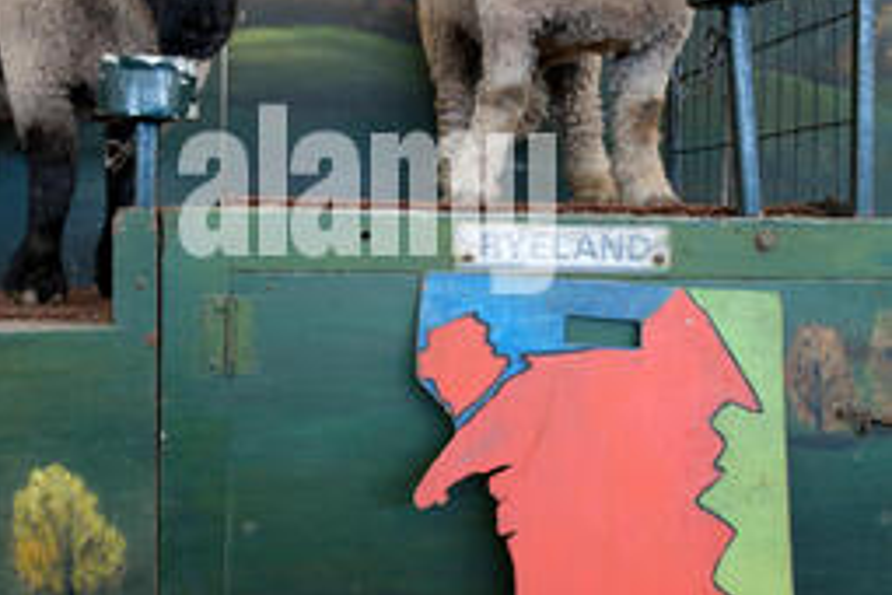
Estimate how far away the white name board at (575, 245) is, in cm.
170.3
